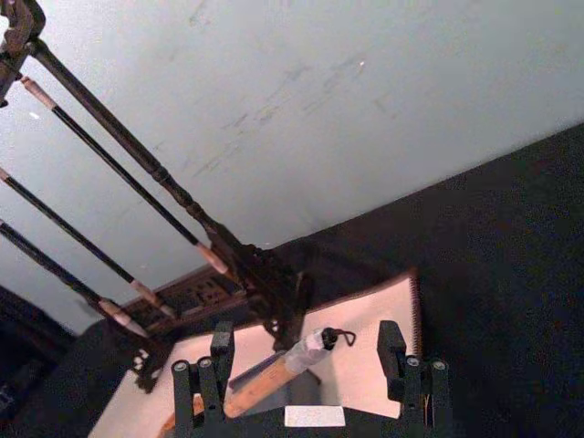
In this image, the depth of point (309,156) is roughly 429 mm.
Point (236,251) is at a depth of 332 mm.
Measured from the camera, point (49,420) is 659 mm away.
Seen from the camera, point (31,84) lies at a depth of 262 mm.
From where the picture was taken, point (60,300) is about 917 mm away.
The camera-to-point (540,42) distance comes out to 296 mm.
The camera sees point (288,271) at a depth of 389 mm.
